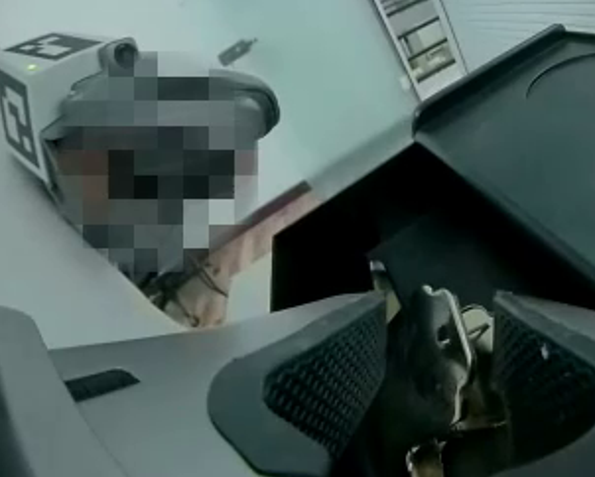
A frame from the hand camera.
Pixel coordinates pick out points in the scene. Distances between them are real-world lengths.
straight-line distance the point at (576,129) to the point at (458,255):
10 centimetres
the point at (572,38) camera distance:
10 centimetres
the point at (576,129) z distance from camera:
8 centimetres
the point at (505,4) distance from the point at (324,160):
144 centimetres
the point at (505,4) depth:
38 centimetres
